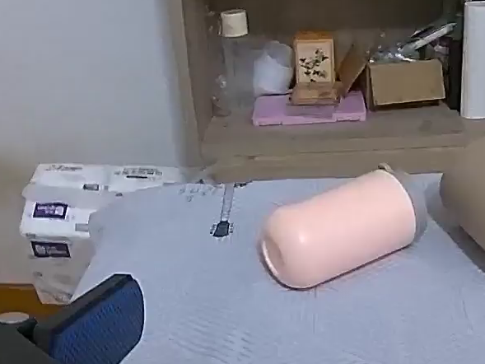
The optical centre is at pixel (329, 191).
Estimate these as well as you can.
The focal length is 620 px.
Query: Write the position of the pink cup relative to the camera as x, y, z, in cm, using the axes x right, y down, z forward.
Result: (-1.2, 7.0, 41.5)
